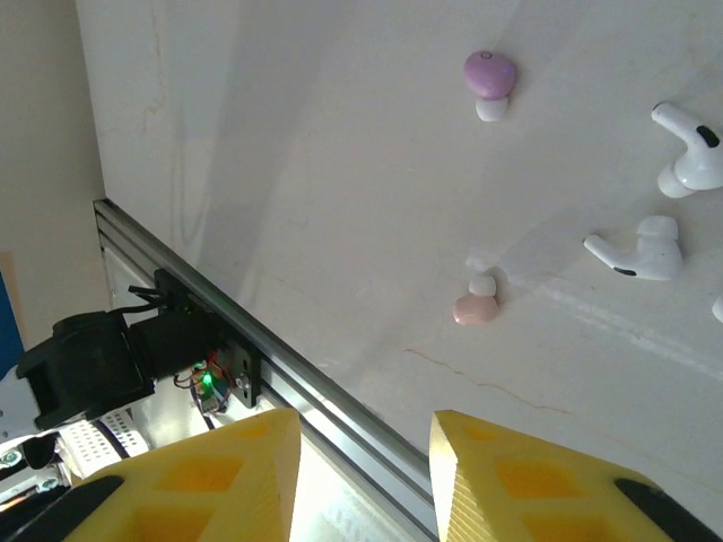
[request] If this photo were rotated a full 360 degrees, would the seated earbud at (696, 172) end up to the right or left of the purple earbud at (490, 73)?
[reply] right
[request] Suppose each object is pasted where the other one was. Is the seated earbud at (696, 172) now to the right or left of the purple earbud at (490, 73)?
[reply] left
